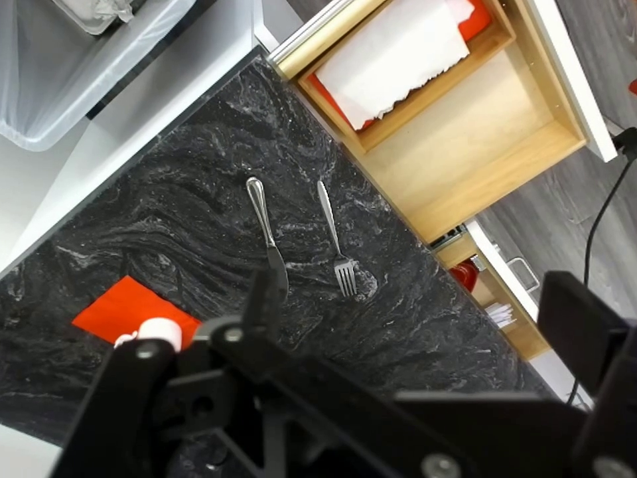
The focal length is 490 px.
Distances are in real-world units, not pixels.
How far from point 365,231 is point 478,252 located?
253 mm

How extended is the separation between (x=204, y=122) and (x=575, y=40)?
1.403 metres

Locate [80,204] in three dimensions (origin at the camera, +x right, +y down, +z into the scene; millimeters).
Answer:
(-301, -44, 619)

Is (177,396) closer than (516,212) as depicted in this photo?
Yes

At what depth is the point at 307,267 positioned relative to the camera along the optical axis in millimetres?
707

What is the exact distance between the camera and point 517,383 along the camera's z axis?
95.0 cm

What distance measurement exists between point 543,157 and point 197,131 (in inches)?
21.25

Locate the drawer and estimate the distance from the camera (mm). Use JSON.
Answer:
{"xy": [451, 135], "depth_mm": 782}

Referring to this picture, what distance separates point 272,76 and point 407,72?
242 mm

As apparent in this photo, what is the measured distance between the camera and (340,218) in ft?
2.174

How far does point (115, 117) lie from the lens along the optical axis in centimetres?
100.8

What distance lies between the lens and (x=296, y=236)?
2.205 ft

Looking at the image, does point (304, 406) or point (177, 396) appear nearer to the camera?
point (304, 406)

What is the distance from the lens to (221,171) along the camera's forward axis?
599mm

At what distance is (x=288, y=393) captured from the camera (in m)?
0.088

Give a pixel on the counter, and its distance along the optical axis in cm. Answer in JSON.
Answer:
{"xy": [186, 218], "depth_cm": 63.3}

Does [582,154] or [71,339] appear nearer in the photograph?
[71,339]

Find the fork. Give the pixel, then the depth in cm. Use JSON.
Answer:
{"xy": [335, 242], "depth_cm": 68.7}

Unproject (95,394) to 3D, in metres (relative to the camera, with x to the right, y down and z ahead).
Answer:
(-0.043, 0.030, 0.093)

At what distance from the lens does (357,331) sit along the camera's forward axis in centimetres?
80.6
